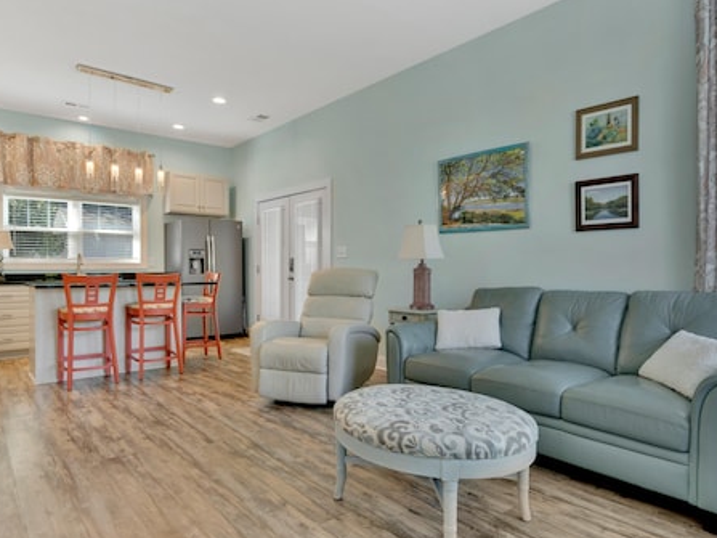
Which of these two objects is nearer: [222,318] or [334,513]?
[334,513]

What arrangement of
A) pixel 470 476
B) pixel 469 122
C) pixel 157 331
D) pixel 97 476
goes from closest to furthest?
pixel 470 476, pixel 97 476, pixel 469 122, pixel 157 331

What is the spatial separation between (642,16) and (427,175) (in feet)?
6.52

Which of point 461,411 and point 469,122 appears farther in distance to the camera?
point 469,122

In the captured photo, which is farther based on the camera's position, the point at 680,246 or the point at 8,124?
the point at 8,124

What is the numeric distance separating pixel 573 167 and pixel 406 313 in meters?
1.63

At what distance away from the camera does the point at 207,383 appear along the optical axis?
439 centimetres

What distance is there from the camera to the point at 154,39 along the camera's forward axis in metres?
4.13

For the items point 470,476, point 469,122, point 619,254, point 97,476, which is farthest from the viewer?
point 469,122

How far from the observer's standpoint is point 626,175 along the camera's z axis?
2981mm

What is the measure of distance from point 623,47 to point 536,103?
651 millimetres

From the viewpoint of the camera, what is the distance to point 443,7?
3.54 metres

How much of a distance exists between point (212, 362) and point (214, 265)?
1.89m

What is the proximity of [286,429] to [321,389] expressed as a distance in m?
0.46

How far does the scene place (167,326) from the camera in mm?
4967

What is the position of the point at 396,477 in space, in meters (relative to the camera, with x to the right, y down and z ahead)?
(0.20, 1.06, 2.38)

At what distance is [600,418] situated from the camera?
83.7 inches

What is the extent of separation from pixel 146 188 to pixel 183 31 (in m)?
3.33

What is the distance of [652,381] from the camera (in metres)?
2.29

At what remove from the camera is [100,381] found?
4513 millimetres

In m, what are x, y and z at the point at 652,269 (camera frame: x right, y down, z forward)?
(1.82, 0.00, 2.86)

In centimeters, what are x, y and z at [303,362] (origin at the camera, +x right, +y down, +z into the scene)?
(-40, 69, 356)

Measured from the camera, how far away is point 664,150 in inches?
111
